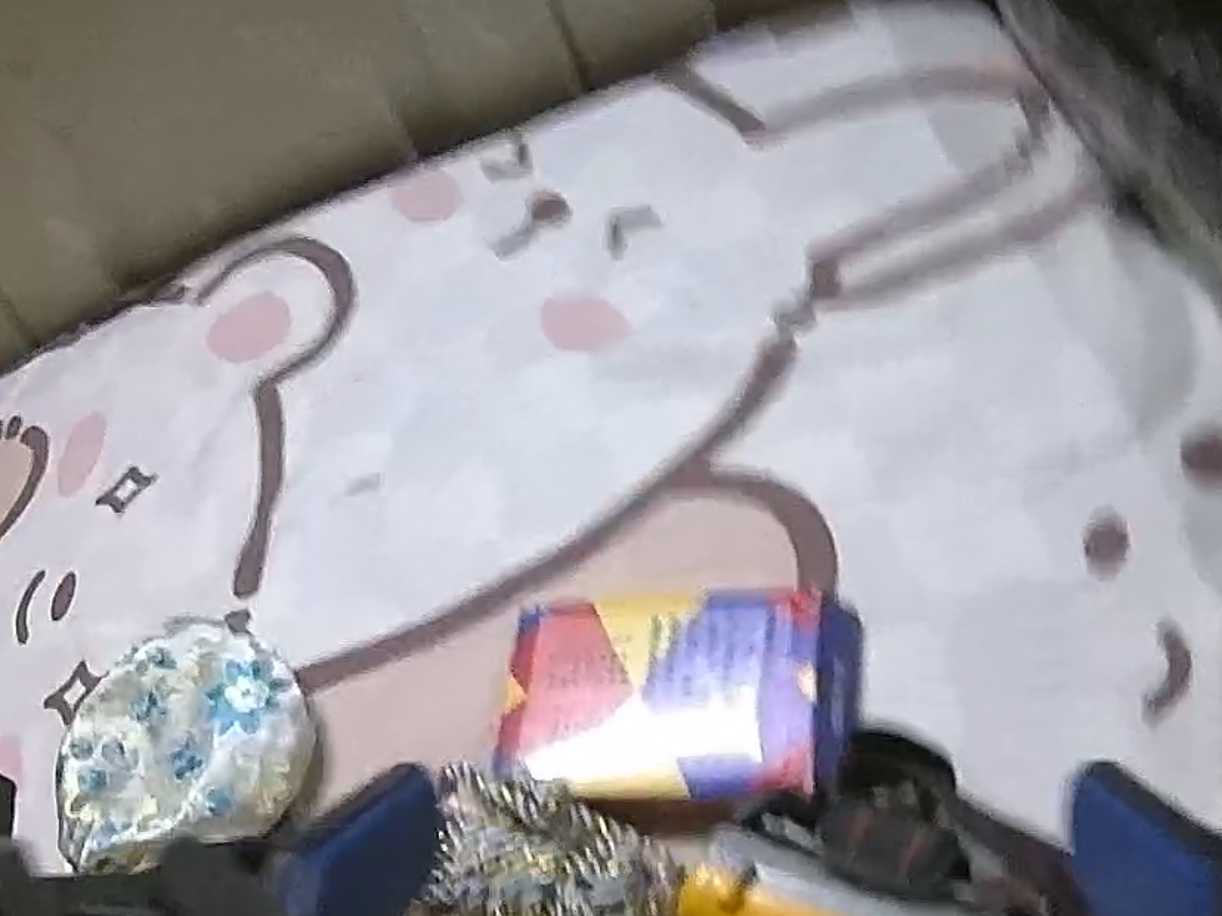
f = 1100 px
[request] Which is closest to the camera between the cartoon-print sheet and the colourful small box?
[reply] The colourful small box
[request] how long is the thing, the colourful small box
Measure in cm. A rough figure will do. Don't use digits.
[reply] Nine centimetres
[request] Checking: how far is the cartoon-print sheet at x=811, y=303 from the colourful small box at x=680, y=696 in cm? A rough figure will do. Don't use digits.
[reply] Sixteen centimetres
